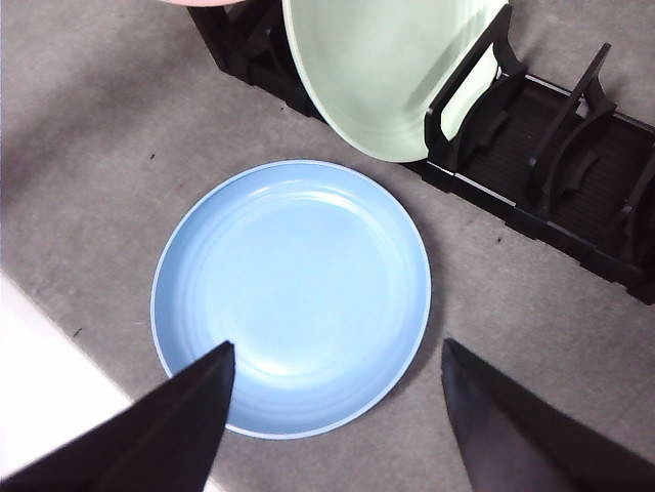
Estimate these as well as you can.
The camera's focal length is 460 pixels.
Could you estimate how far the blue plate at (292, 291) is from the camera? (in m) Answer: Around 0.34 m.
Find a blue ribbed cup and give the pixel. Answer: I don't see a blue ribbed cup.
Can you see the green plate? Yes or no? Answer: Yes.
